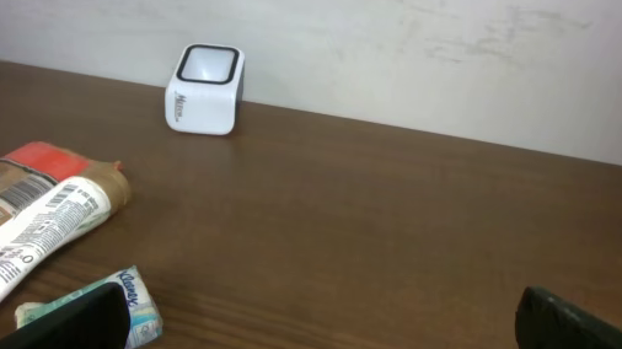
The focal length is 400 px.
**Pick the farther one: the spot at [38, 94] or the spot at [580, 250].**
The spot at [38, 94].

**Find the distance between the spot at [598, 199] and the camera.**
About 49.6 centimetres.

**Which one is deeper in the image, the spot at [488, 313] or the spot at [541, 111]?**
The spot at [541, 111].

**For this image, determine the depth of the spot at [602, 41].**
About 51.0 centimetres.

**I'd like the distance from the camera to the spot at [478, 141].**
About 61.1 centimetres.

